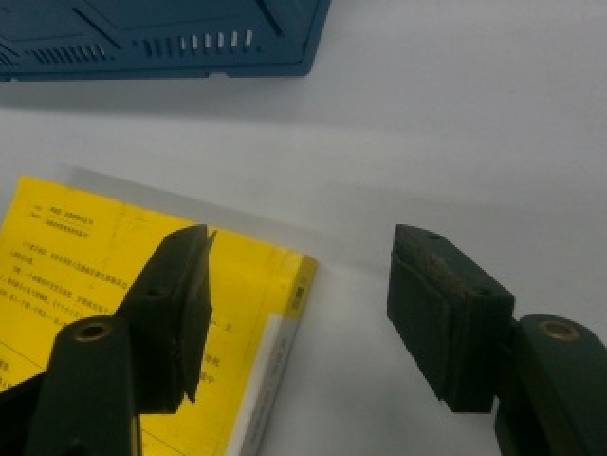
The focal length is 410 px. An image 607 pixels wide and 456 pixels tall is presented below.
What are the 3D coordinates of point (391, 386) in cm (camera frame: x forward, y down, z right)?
(12.3, 4.6, 2.5)

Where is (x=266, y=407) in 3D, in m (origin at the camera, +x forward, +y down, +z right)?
(0.129, 0.057, -0.012)

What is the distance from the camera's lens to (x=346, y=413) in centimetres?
12.5

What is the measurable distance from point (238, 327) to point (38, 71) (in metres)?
0.20

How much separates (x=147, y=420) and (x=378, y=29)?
0.16m

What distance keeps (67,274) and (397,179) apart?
130 mm

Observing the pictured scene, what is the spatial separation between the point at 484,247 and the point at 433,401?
46mm

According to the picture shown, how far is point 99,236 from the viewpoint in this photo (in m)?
0.15

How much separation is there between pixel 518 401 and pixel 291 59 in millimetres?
132

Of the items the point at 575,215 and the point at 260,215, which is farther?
the point at 260,215

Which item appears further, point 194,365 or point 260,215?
point 260,215

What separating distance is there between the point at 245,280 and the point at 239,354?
23 mm

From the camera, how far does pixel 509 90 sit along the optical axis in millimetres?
133

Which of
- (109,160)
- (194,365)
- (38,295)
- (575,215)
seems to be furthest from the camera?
(109,160)

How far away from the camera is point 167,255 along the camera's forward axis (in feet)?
0.27

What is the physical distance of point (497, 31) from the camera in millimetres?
138

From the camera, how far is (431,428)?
0.12m

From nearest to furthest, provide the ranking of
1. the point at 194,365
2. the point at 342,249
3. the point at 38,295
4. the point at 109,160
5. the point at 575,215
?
the point at 194,365 → the point at 575,215 → the point at 342,249 → the point at 38,295 → the point at 109,160

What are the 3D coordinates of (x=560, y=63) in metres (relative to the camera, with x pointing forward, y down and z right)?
(0.129, -0.049, 0.076)

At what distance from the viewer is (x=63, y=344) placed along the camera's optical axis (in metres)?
0.06

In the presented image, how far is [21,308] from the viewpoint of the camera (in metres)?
0.16

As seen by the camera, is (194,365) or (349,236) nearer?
(194,365)

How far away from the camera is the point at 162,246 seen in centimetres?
8.6
